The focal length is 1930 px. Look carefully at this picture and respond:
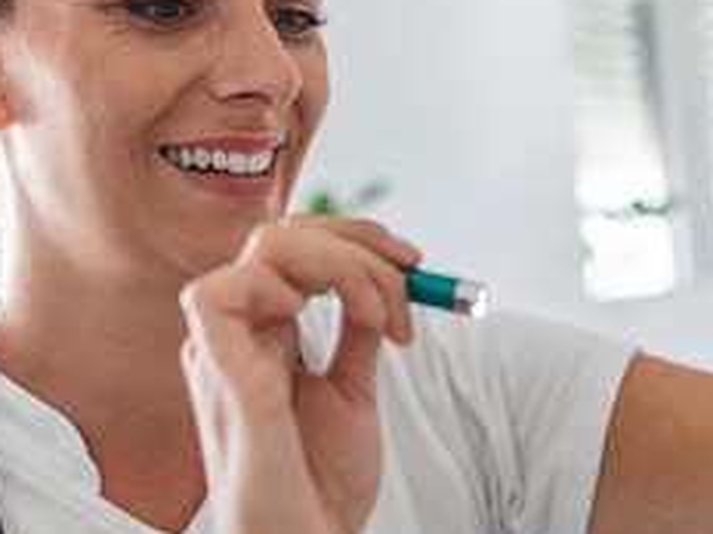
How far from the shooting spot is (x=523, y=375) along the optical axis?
1381 millimetres

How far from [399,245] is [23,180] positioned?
0.43 metres

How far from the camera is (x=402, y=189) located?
2.40m

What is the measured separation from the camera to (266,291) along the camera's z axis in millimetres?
957

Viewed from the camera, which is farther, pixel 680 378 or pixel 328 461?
pixel 680 378

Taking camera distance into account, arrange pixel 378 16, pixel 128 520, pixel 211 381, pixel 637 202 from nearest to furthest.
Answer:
pixel 211 381, pixel 128 520, pixel 637 202, pixel 378 16

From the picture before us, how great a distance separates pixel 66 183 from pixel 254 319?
14.6 inches

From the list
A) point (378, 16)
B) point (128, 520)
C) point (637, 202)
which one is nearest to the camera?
point (128, 520)

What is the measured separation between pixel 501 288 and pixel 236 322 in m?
1.30

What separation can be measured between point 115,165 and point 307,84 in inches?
6.0

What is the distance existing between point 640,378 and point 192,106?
14.2 inches

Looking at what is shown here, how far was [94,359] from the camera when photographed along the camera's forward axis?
1342 millimetres

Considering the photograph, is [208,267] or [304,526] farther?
[208,267]

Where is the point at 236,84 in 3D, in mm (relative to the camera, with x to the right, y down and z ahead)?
(-78, -119, 1260)

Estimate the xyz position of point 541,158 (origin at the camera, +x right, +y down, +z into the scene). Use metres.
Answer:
(0.21, -0.12, 2.19)

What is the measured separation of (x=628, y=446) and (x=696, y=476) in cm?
6

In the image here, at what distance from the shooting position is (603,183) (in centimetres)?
208

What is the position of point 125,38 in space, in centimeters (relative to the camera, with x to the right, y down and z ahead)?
(-15, -15, 127)

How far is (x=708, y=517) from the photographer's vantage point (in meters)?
1.29

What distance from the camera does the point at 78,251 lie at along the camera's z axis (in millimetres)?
1321

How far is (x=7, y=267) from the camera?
1.37 meters

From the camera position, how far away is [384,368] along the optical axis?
139 cm
